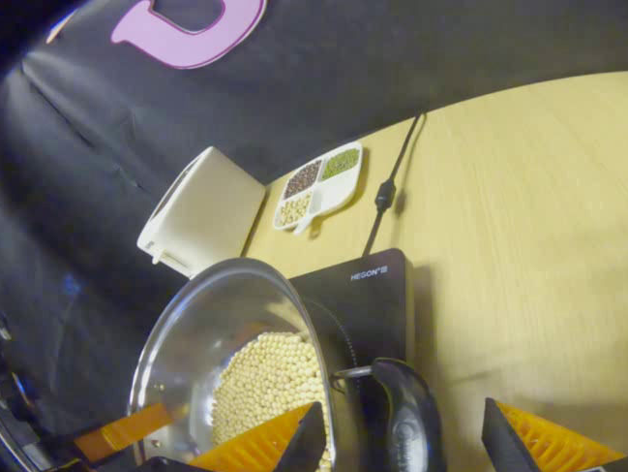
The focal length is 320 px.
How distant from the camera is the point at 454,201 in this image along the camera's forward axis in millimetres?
303

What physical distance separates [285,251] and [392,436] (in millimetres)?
353

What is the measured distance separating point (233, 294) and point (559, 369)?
27.5 centimetres

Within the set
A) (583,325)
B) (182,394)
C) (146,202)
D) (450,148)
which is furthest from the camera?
(146,202)

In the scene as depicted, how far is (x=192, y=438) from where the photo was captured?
24.7 cm

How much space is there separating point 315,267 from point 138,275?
56.9 centimetres

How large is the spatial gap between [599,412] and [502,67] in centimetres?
48.6

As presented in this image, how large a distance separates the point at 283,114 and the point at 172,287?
562 mm

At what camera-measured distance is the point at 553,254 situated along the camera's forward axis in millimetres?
196

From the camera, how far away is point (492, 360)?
182 mm

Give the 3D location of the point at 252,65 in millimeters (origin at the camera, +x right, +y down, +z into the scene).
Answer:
(-122, -313, 428)

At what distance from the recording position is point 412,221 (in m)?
0.33

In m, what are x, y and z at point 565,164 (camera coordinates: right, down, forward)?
(0.245, -0.097, 0.233)

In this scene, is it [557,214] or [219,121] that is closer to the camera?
[557,214]

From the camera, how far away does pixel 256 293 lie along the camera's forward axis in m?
0.26

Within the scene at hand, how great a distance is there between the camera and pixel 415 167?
1.250 feet

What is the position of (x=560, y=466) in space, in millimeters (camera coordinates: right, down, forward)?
(71, 81, 46)

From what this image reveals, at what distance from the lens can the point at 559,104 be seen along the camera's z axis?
0.941 ft

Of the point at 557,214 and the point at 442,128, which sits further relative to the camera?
the point at 442,128

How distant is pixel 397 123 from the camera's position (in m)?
0.48

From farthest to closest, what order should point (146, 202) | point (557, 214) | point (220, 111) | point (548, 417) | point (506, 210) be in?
point (146, 202), point (220, 111), point (506, 210), point (557, 214), point (548, 417)

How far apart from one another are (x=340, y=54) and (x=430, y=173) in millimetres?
252
